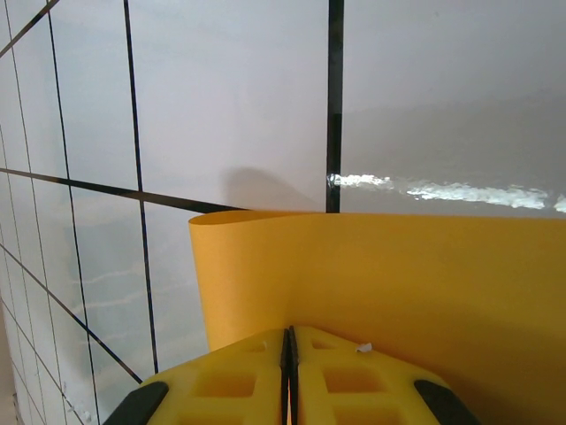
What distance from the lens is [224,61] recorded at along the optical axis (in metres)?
0.100

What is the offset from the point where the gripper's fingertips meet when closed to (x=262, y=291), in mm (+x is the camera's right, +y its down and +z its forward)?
(-8, -14, 3)

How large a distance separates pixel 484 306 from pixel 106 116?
6.60 inches

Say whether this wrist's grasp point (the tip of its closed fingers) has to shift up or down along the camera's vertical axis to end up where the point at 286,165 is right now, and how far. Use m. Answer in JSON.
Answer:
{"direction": "up", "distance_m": 0.047}

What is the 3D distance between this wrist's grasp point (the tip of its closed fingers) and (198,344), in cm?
5.6

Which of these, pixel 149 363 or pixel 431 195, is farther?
pixel 149 363

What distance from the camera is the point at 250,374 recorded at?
68 mm

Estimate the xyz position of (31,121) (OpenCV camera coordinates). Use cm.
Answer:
(-18.8, -7.1, 25.8)

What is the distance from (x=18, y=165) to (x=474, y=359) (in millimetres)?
376

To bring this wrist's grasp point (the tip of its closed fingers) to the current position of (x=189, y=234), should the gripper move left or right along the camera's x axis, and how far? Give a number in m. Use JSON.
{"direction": "left", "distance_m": 0.036}

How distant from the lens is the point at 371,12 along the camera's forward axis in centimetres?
6.8

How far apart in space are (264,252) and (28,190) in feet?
0.977

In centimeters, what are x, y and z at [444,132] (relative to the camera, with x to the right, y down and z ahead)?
(2.9, -1.5, 6.2)

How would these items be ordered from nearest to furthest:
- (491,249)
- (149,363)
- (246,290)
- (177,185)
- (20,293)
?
(491,249) < (246,290) < (177,185) < (149,363) < (20,293)

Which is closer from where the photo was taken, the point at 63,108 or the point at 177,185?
the point at 177,185

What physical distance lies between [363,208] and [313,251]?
0.017 meters

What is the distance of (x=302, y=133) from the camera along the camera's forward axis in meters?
0.084

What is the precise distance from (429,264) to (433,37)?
0.136ft

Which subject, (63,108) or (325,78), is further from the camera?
(63,108)

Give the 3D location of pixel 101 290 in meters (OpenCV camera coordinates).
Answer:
(-0.106, 0.044, 0.203)

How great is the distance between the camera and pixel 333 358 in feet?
0.234

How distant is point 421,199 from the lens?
0.219 feet

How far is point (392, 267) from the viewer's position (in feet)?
0.237

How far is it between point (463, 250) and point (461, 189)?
11 millimetres

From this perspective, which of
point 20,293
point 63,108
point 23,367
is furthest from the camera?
point 23,367

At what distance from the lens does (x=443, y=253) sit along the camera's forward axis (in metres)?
0.065

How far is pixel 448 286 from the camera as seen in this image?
0.066 m
